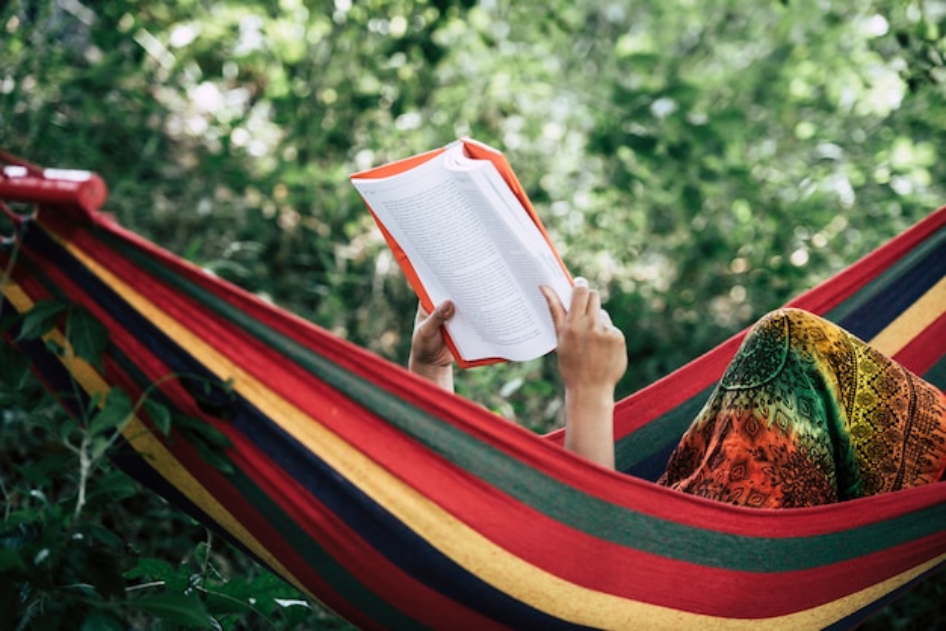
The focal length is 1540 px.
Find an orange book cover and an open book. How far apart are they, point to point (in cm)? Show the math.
Orange book cover: at (402, 255), depth ≈ 154.3 cm
Open book: at (472, 248), depth ≈ 144.4 cm
Gap in the image plane ≈ 7.0 cm
Depth gap = 154.3 - 144.4 = 9.9 cm
Distance = √(gap in the image plane² + depth gap²) = √(7.0² + 9.9²) = 12.1 cm
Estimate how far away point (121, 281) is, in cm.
133.1
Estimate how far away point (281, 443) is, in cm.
134.2
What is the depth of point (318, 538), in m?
1.358
